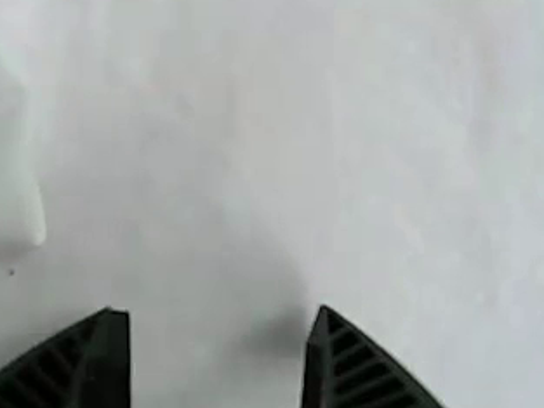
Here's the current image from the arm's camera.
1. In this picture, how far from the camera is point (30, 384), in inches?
4.2 inches
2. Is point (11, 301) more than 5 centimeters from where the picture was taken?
Yes
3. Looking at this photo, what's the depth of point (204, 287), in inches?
5.0 inches
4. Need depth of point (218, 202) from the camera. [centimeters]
12.6 centimeters
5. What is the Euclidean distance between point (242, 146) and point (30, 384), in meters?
0.049 meters
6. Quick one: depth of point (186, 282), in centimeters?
12.6 centimeters
